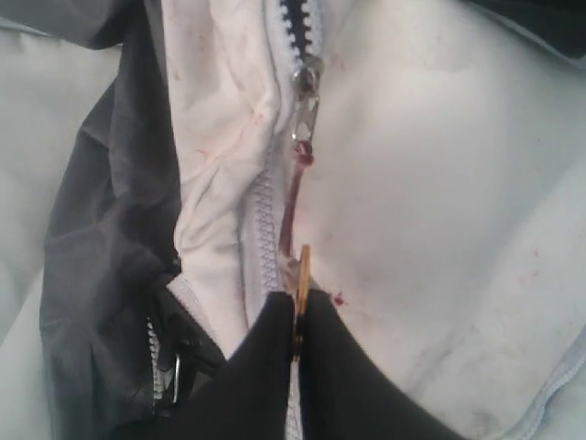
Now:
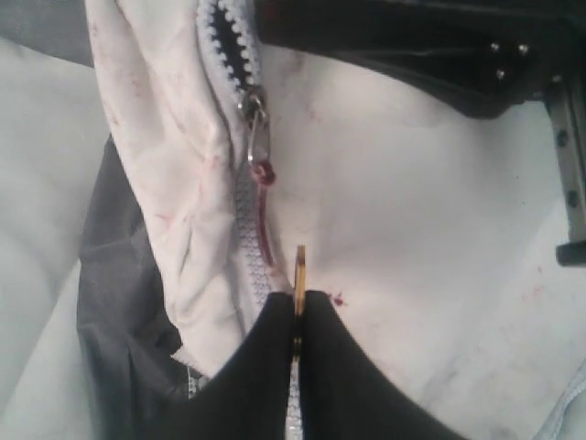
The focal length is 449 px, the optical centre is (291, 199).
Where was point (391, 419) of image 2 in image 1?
on the gripper
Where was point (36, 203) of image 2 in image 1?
out of view
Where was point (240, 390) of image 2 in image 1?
on the gripper
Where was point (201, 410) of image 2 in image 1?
on the gripper
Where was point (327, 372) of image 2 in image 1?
on the gripper
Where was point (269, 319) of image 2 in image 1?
on the gripper
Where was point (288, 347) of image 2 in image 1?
on the gripper
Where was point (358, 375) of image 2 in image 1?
on the gripper
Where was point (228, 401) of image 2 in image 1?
on the gripper
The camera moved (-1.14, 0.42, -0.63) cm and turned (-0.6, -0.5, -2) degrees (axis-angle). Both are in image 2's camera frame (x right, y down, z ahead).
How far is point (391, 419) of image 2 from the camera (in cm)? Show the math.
Match in image 1: it moves with the camera, so can't triangulate
Depth by eye: about 6.5 cm
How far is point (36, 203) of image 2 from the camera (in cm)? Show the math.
Match in image 1: out of view, so can't triangulate
Depth by eye: about 19.2 cm
